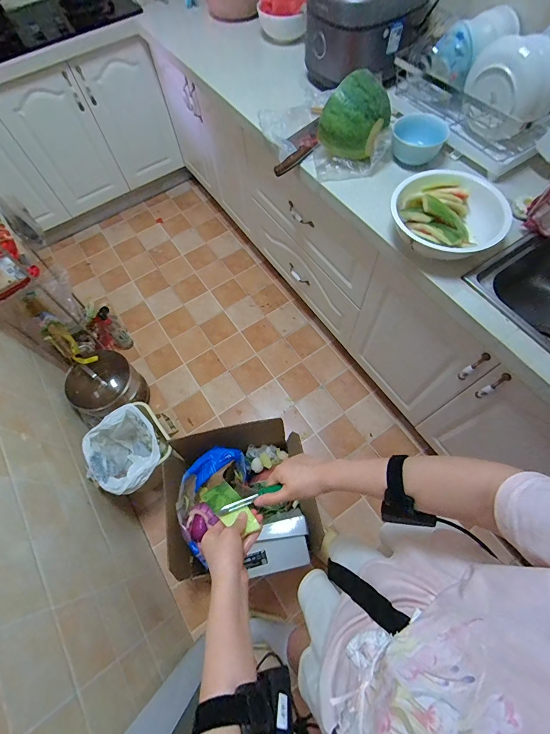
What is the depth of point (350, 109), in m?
0.757
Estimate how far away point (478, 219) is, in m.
0.689
